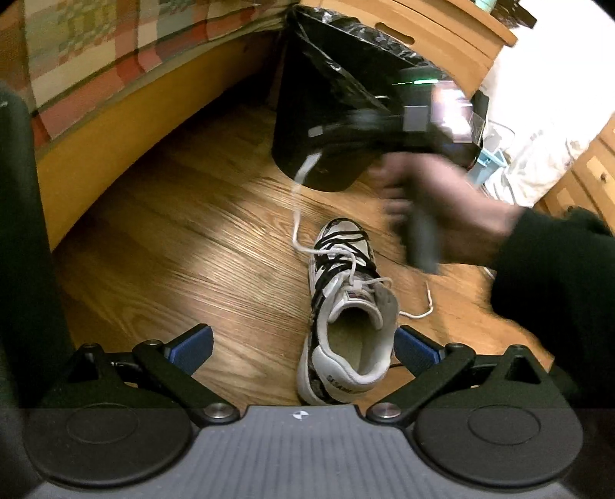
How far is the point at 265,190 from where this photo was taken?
50.9cm

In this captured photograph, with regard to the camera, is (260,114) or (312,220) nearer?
(312,220)

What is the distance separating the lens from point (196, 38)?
0.275m

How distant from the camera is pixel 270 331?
14.51 inches

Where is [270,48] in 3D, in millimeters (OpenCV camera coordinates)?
(-79, -490, 540)

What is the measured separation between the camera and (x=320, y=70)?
327 millimetres

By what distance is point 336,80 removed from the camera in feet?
1.070

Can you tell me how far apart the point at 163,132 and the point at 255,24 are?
10.43 inches

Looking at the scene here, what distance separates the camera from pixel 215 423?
0.177 feet

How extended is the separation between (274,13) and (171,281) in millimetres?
533

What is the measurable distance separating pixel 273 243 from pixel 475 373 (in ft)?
1.285

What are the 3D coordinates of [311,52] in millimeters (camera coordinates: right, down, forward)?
(11, -279, 317)

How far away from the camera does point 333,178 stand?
0.530 metres

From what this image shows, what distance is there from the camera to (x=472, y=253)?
22.0 centimetres

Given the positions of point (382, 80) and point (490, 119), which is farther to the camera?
point (490, 119)

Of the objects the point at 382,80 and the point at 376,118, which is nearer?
the point at 376,118

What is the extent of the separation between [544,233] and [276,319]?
1.074 ft

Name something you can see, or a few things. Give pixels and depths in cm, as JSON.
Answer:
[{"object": "black bin", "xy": [327, 114], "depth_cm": 40.0}, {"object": "wooden floor", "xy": [184, 246], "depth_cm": 39.2}]
